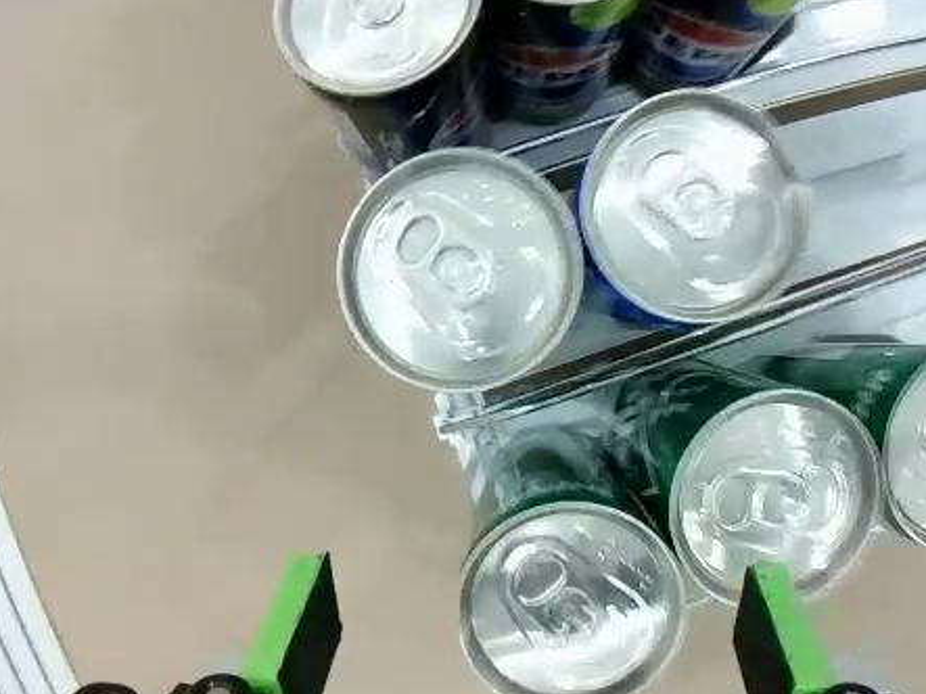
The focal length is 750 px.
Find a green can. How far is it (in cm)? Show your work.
Position in the image: (757, 471)
Edge pixels: (712, 594), (766, 379)
Apparent size = sqrt((766 - 712)**2 + (594 - 379)**2) = 222 px
True size ~ 5.0 cm
Depth = focal length * true size / apparent size = 750 * 5.0 / 222 = 16.9 cm
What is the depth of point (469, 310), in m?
0.156
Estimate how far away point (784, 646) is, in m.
0.108
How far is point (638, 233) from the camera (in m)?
0.157
